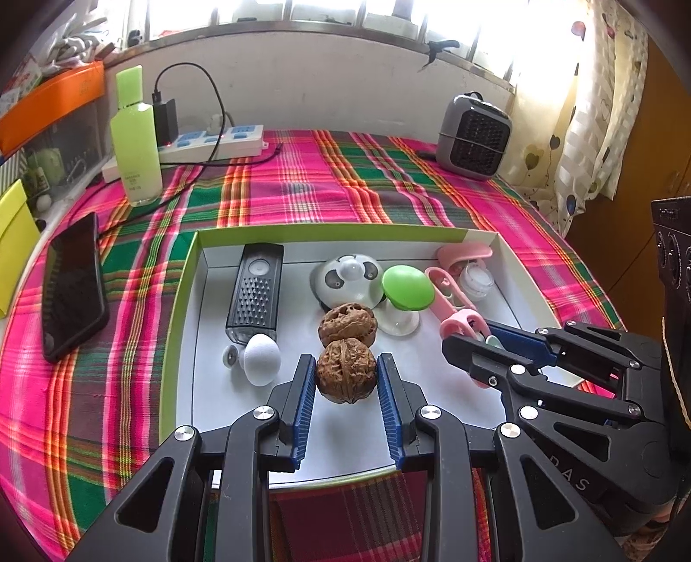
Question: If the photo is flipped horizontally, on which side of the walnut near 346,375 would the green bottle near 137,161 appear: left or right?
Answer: Right.

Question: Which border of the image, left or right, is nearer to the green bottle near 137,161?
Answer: Left.

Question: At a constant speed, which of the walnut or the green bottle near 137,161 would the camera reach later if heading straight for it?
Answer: The green bottle.

